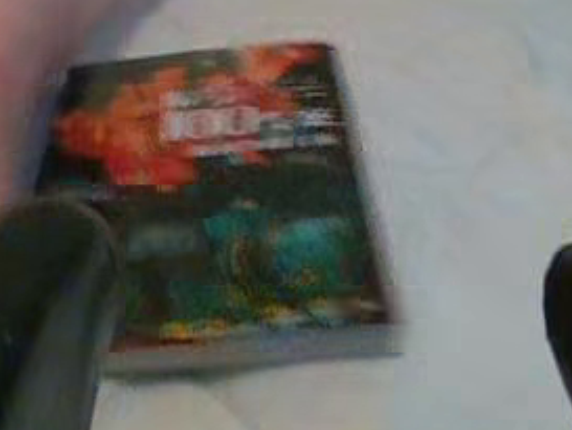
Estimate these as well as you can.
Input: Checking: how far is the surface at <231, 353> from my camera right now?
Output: 0.298 m
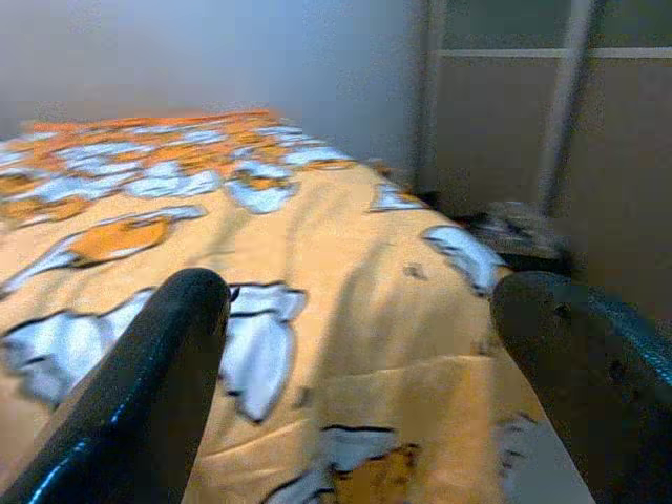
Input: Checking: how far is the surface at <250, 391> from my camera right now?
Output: 0.422 m
